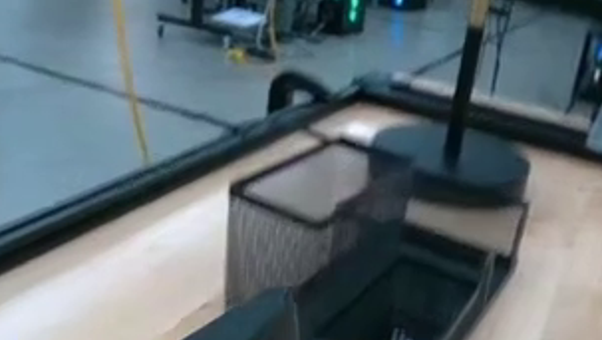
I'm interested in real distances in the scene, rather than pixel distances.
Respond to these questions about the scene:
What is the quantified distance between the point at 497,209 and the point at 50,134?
275.3cm

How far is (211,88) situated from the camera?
3.764 metres

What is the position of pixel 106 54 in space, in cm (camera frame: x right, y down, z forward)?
(-115.9, -69.7, 417.8)

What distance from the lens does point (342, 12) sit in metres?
5.369

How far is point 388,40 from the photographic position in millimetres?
5339

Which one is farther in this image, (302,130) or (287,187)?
(302,130)

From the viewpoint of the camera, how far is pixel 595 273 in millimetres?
454

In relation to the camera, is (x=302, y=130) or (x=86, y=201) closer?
(x=86, y=201)

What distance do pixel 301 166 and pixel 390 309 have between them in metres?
0.100

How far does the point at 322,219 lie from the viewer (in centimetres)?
29.0

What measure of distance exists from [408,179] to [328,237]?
86 mm

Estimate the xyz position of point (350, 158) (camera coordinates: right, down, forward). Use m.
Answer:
(0.030, -0.007, 0.381)

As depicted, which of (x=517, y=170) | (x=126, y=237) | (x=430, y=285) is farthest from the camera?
(x=517, y=170)

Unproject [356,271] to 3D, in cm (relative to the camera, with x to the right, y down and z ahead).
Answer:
(3.0, 5.3, 33.5)

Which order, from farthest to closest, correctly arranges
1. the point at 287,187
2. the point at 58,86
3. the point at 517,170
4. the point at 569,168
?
the point at 58,86, the point at 569,168, the point at 517,170, the point at 287,187

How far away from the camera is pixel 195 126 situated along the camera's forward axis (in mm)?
3249

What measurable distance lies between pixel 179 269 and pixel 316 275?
14.6 cm

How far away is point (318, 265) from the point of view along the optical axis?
30.3cm

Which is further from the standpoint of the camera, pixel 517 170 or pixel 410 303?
pixel 517 170

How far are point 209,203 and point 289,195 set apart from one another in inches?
7.06

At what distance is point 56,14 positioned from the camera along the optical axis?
502.7 cm

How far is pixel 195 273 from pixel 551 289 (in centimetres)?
24.1

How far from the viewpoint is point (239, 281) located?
32.2cm
